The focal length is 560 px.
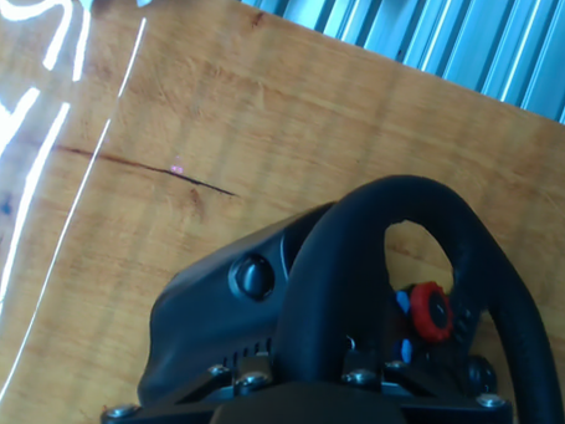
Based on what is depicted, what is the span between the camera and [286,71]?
507 millimetres

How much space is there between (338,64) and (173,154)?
0.170m

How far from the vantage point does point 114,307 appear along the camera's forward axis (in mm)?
497

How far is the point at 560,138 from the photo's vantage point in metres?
0.506

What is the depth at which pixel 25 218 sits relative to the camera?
49.9cm

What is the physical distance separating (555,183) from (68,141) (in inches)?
17.25

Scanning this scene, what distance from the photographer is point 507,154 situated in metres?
0.505

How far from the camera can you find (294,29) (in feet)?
1.670

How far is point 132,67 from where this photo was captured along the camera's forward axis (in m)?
0.505

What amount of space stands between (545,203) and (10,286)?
1.569 ft

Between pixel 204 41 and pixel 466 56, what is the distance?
0.241 meters

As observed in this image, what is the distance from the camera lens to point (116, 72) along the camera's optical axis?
0.505 metres

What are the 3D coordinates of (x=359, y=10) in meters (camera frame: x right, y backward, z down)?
(0.071, -0.513, -0.186)

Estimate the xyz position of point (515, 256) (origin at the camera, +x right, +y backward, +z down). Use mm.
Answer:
(213, -500, 41)

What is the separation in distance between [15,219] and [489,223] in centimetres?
41.7

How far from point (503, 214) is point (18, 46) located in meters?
0.455

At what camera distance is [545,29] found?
51.5 cm

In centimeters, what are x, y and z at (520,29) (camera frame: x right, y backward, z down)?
(22.4, -51.5, -17.1)
